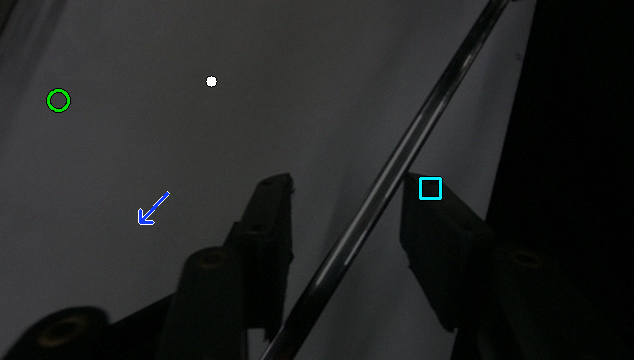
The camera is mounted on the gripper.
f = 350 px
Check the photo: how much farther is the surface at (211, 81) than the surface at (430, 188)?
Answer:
69mm.
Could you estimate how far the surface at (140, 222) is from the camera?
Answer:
151mm.
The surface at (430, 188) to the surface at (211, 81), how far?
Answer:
114mm.
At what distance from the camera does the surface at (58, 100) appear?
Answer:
168mm.
